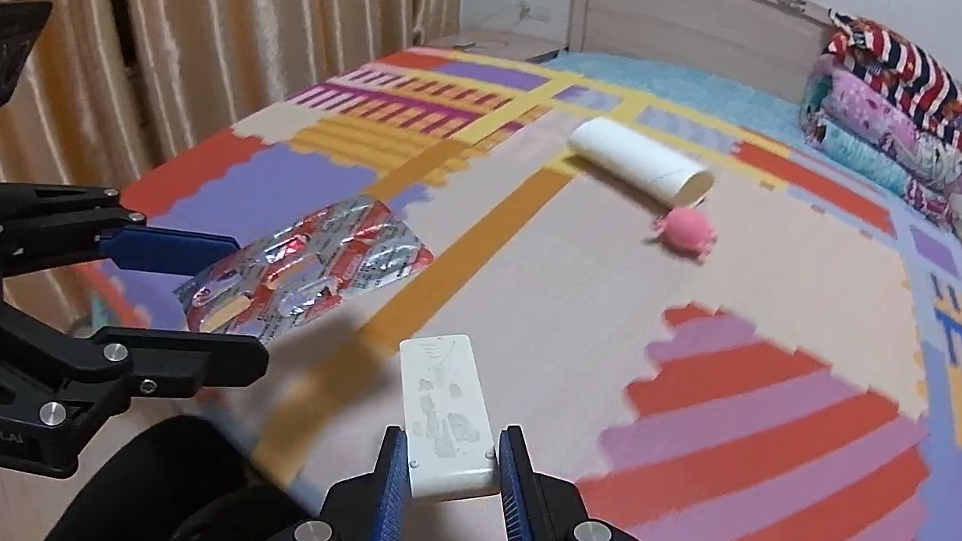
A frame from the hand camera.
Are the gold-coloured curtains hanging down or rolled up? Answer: Hanging down
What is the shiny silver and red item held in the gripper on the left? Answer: It is a foil blister pack, like those used for pills.
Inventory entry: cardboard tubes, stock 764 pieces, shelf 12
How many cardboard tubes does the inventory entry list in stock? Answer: 764 pieces
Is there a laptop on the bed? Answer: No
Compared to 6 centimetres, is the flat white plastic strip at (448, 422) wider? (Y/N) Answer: N.
